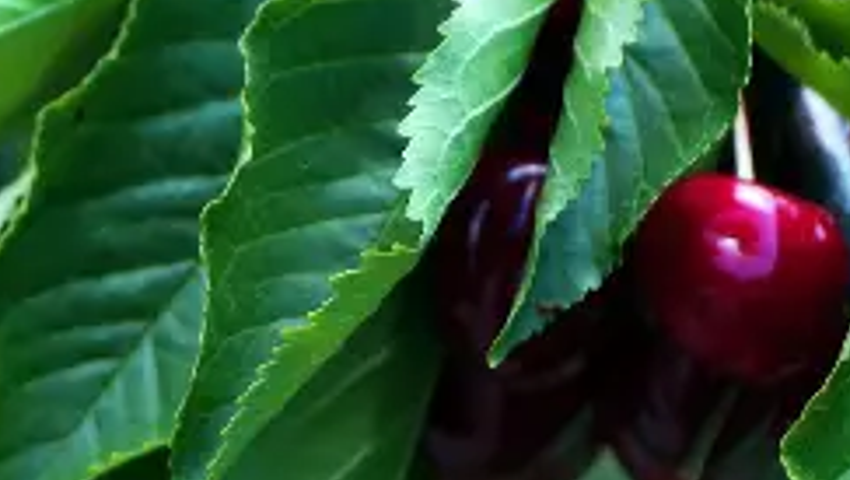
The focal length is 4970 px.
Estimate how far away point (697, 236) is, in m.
0.520
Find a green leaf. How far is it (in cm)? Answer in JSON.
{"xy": [362, 99], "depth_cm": 51.5}
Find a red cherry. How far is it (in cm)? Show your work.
Pixel: (746, 278)
Edge pixels: (652, 211), (837, 345)
Apparent size = sqrt((837 - 652)**2 + (345 - 211)**2) = 228 px
True size ~ 2.4 cm
Depth = focal length * true size / apparent size = 4970 * 2.4 / 228 = 52.3 cm
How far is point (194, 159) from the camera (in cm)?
52.9
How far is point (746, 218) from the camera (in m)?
0.519
